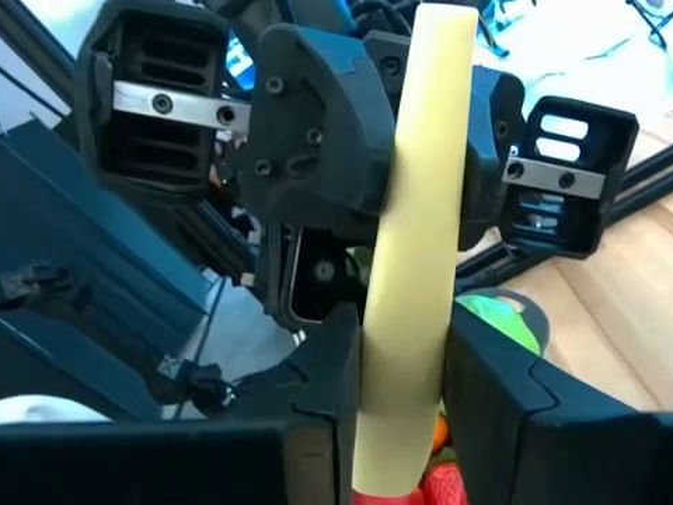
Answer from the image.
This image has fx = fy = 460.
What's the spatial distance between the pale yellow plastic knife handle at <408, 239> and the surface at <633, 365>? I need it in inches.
My estimate is 19.9 in.

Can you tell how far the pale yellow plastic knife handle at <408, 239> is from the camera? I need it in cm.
Approximately 9.2 cm.

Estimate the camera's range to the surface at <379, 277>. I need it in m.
Estimated at 0.096 m.

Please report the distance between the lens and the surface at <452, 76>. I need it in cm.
I'd say 9.9 cm.

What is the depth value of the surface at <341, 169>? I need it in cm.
The depth is 10.1 cm.

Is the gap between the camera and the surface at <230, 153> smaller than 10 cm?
No

